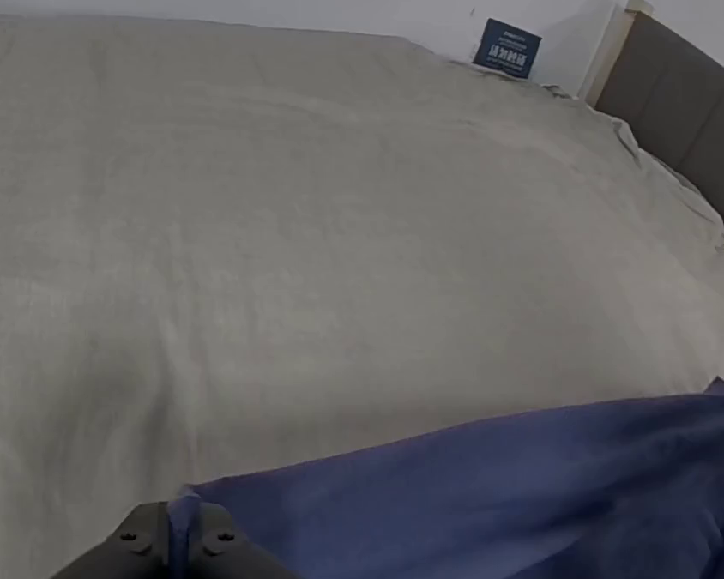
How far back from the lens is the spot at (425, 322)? 15.4 in
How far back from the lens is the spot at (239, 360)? 11.8 in
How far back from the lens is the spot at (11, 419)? 8.3 in
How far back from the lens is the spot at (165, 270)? 12.7 in
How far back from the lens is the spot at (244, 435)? 10.6 in
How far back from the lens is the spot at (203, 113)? 19.4 in
